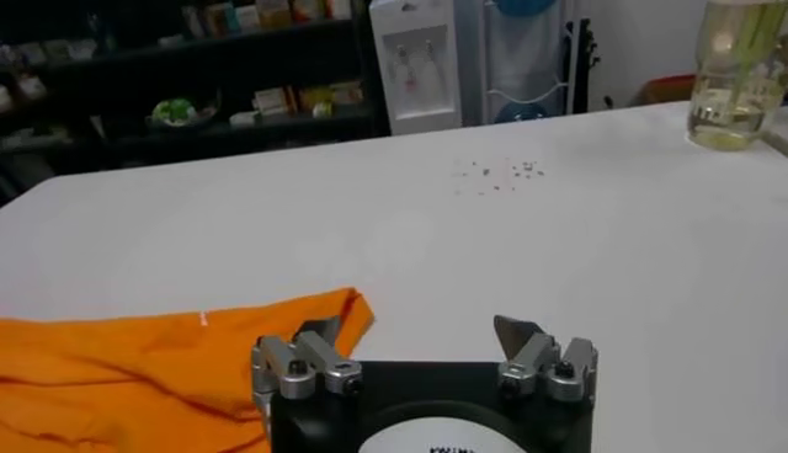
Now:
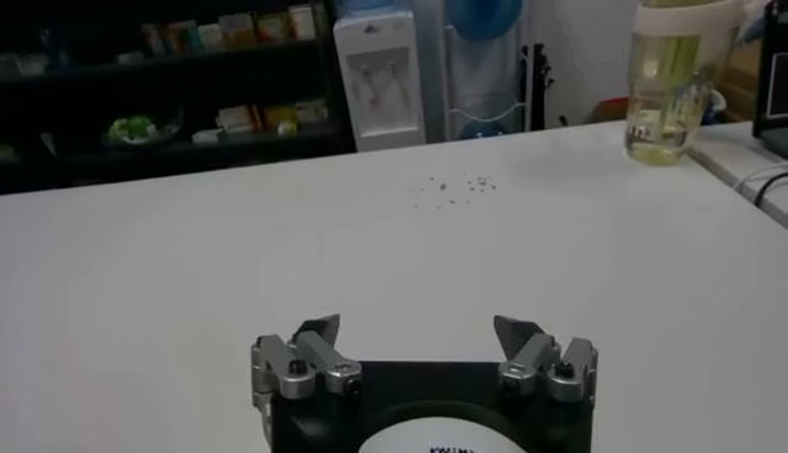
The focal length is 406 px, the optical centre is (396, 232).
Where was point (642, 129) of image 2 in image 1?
[709, 111]
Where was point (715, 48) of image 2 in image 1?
out of view
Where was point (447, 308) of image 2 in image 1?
[490, 301]
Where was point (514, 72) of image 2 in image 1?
[557, 50]
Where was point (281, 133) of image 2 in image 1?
[316, 115]
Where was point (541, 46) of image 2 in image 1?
[587, 21]
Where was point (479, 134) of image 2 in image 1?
[517, 117]
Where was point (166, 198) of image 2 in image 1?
[206, 181]
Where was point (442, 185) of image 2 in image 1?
[484, 170]
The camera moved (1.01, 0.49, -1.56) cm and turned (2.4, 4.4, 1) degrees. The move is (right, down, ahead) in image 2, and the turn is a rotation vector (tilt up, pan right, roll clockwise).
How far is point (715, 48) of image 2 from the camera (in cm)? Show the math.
Same point in image 1: out of view, so can't triangulate
Estimated depth ≈ 44.8 cm
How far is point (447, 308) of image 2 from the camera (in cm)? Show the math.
Same point in image 1: (490, 301)
Lens distortion: small
With the camera's turn undone = (490, 301) rotated by (-2.4, -4.4, -1) degrees = (460, 316)
Shift in x = 460 - 447 = 13 px
Pixels from centre = 460 - 396 = 64 px
Depth = (focal length * move right - pixels from centre * move ahead) / shift = (406 * 1.01 - 64 * (-1.56)) / 13 = (410.06 - (-99.84)) / 13 = 509.9 / 13 = 39.2 cm
